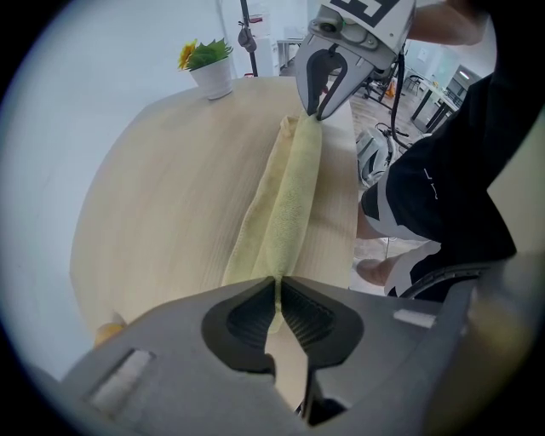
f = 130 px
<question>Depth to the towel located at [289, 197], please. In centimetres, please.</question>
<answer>13.9cm</answer>
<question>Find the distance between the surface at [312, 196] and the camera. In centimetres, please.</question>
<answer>14.4cm</answer>
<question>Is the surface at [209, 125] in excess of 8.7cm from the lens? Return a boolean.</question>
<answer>true</answer>
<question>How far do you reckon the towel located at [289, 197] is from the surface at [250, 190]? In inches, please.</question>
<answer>2.0in</answer>
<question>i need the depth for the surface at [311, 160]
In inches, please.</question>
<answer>5.9in</answer>
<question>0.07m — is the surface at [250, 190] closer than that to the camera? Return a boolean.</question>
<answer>false</answer>
